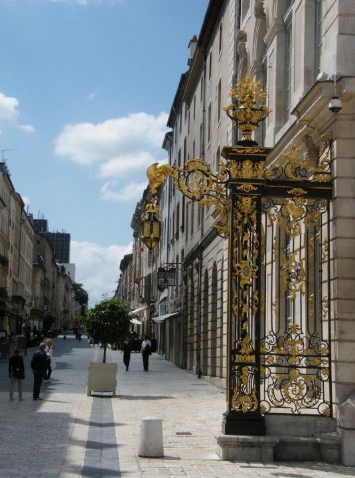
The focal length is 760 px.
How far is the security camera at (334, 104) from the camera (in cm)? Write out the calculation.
Opposite edges: (335, 96), (335, 113)
True size ~ 24.0 cm
Apparent size = 113 - 96 = 17 px
Distance = focal length * true size / apparent size = 760 * 24.0 / 17 = 1072.9 cm
